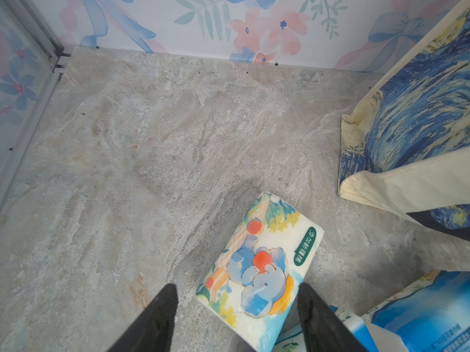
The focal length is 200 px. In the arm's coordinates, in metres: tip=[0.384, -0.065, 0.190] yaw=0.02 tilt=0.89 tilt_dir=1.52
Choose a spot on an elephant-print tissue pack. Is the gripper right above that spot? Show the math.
Elephant-print tissue pack: pixel (249, 287)
Going straight down, the gripper lands at: (228, 281)
Error right in the picture ≈ 0.022 m
Error up in the picture ≈ -0.006 m
Picture right, in the arm's axes = (cos(yaw), sin(yaw)) = (cos(0.02), sin(0.02)) = (1.000, 0.020)
Picture up, in the arm's axes = (-sin(yaw), cos(yaw)) = (-0.020, 1.000)
Move = error right × picture right + error up × picture up = 0.022 × (1.000, 0.020) + (-0.006) × (-0.020, 1.000) = (0.022, -0.006) m
New position = tip + move = (0.384, -0.065) + (0.022, -0.006) = (0.406, -0.071) m
Length of the move = √(0.022² + (-0.006)²) = 0.023 m
Lined up (within 0.02 m)? 0.023 ≥ 0.02, so no
